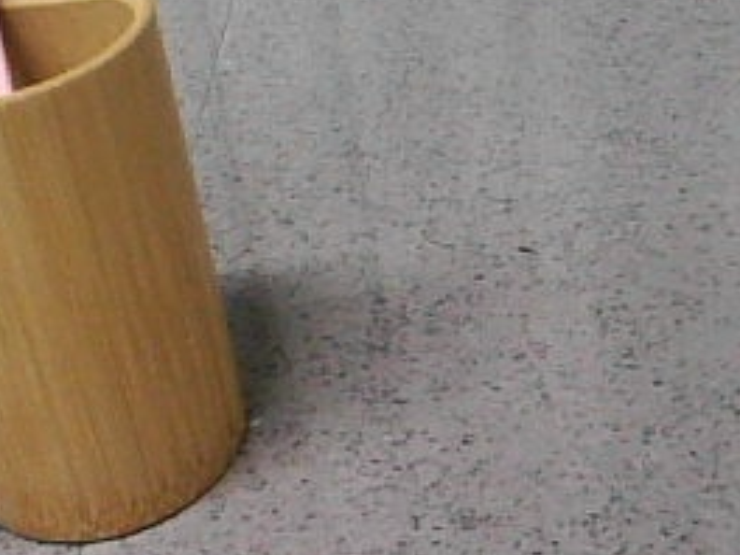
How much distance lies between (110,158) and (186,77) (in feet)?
0.91

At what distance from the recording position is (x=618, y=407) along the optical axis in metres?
0.38

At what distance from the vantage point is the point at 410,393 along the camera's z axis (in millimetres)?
397

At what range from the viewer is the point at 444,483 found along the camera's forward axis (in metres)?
0.37

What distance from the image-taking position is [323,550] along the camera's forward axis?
352 millimetres

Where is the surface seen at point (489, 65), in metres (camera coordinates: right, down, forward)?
(0.047, -0.085, 0.554)

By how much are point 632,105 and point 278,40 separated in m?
0.17

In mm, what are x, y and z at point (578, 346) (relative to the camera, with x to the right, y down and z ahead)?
(60, 20, 405)

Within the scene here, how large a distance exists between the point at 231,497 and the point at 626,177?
18.6 centimetres

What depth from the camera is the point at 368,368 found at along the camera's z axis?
0.41 meters

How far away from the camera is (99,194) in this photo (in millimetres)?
310

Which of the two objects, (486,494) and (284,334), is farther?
(284,334)

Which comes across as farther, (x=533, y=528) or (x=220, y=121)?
(x=220, y=121)

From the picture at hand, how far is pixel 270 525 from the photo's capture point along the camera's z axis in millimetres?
361

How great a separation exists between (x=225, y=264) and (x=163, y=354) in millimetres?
122

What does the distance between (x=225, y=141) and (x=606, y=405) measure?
0.21 metres

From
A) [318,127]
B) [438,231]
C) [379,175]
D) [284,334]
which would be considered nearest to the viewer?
[284,334]

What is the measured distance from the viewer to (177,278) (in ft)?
1.12

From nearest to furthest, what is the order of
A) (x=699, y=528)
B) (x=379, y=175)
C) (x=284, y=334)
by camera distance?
(x=699, y=528)
(x=284, y=334)
(x=379, y=175)

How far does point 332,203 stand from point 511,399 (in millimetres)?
125

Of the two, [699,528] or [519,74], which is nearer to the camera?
[699,528]

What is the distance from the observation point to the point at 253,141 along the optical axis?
52.9 centimetres

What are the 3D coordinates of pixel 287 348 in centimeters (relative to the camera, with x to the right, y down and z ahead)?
(-2.5, 2.2, 42.1)
